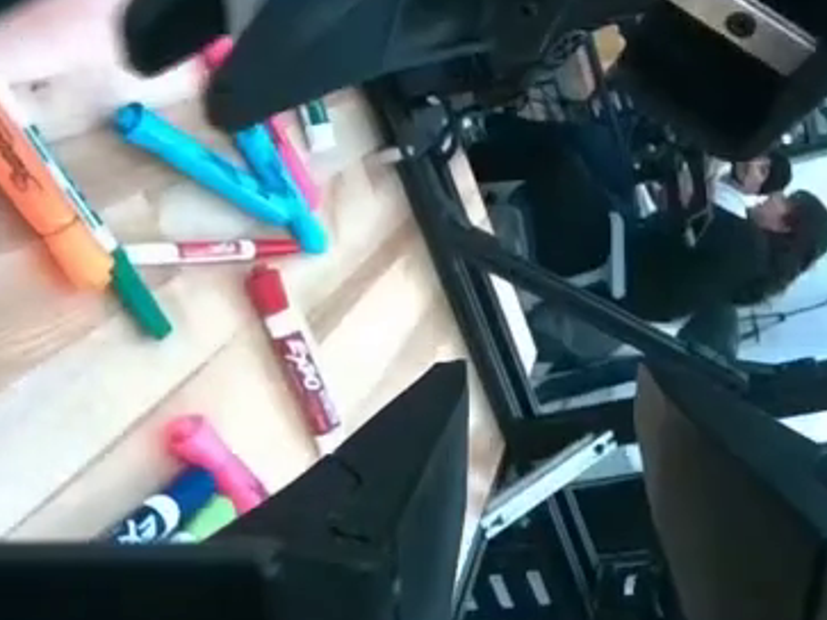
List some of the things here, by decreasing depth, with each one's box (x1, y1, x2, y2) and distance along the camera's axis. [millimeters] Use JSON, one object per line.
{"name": "blue marker", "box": [235, 125, 328, 253], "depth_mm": 434}
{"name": "red dry-erase marker", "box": [246, 264, 339, 435], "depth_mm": 420}
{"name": "blue marker", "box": [114, 103, 292, 226], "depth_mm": 347}
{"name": "red dry-erase marker", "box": [123, 237, 301, 267], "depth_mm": 347}
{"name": "pink highlighter", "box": [166, 415, 269, 515], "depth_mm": 335}
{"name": "blue marker", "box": [105, 467, 216, 545], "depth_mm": 323}

